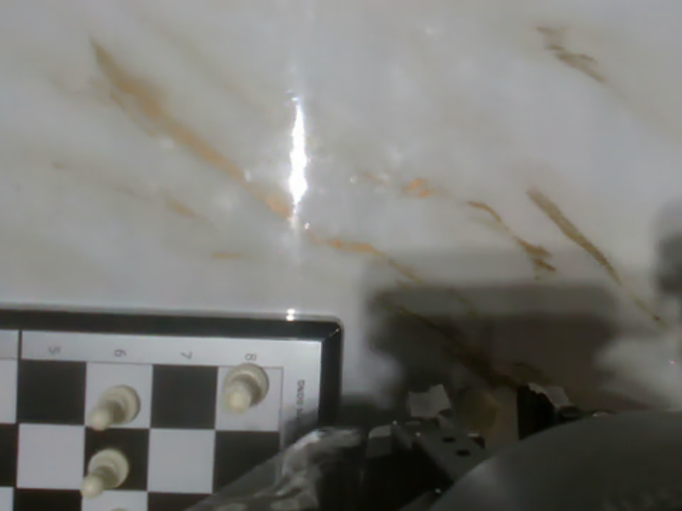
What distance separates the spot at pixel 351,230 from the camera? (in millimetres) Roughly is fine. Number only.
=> 242
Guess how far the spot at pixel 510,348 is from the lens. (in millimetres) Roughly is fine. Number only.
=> 243
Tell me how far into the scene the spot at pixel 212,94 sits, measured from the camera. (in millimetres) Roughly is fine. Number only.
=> 241
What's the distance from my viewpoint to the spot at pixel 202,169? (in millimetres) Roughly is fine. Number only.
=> 242
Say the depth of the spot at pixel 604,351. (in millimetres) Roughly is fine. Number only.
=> 243
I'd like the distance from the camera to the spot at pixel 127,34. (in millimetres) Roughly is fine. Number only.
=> 241
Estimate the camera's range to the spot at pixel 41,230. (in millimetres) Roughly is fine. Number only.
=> 243
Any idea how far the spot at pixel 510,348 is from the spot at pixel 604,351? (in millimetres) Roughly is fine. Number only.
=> 36
